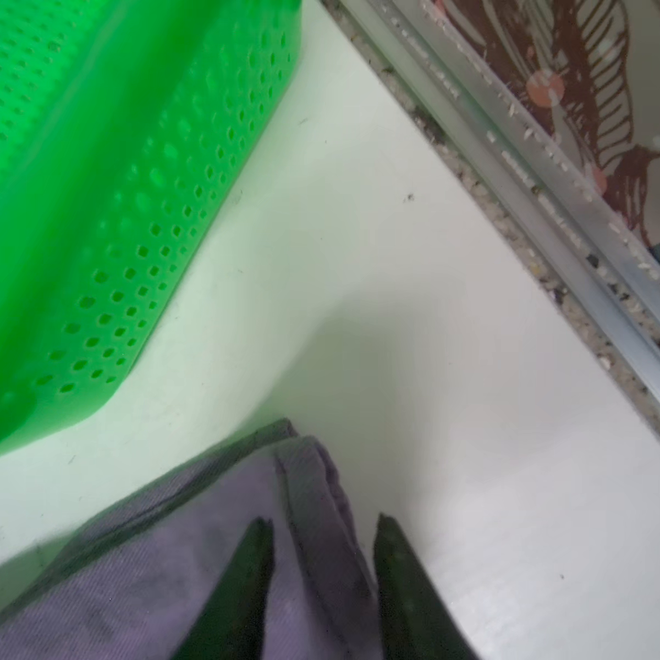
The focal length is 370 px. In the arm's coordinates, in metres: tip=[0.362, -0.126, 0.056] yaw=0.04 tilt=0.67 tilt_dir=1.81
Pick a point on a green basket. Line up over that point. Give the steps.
Green basket: pixel (99, 108)
Going straight down, the gripper lands at: (338, 504)
Error right in the picture ≈ -0.027 m
Error up in the picture ≈ 0.073 m
Picture right, in the arm's axes = (cos(yaw), sin(yaw)) = (cos(0.04), sin(0.04)) = (0.999, 0.040)
Picture up, in the arm's axes = (-sin(yaw), cos(yaw)) = (-0.040, 0.999)
Move = error right × picture right + error up × picture up = -0.027 × (0.999, 0.040) + 0.073 × (-0.040, 0.999) = (-0.030, 0.072) m
Goal = tip + move = (0.362, -0.126) + (-0.030, 0.072) = (0.332, -0.054) m
Distance to move = √((-0.030)² + 0.072²) = 0.078 m
Lined up before moving (within 0.02 m)? 0.078 ≥ 0.02, so no
